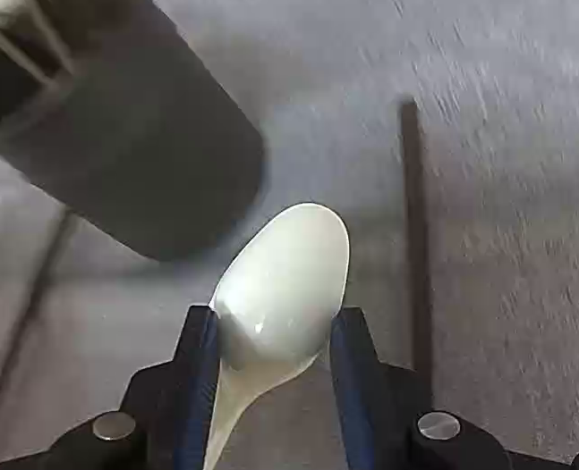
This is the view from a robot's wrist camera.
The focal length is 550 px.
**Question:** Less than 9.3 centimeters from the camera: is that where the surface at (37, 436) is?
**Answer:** Nope.

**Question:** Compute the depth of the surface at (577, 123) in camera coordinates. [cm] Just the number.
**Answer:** 17.9

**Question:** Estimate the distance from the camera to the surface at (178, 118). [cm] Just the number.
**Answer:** 19.0

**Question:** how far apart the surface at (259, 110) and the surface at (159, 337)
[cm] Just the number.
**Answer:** 11.0

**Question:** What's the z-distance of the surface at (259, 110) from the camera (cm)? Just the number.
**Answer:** 24.5

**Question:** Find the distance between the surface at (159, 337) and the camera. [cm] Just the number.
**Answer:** 21.4

